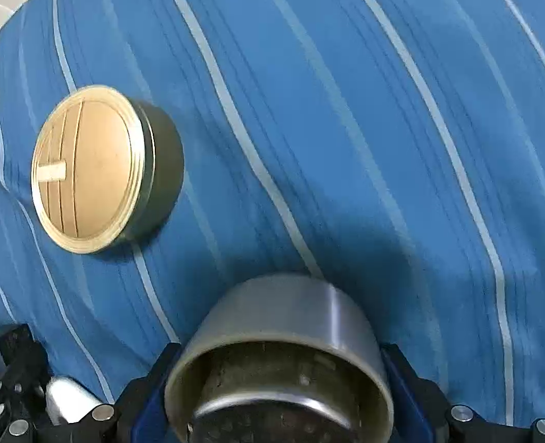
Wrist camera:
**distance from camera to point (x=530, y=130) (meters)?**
around 0.094 m

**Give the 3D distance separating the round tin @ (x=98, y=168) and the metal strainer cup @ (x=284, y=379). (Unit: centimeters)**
around 8.6 cm

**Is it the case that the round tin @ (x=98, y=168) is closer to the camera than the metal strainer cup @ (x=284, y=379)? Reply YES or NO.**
NO

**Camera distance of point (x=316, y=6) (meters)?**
around 0.105 m

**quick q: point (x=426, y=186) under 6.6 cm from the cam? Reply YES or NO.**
NO

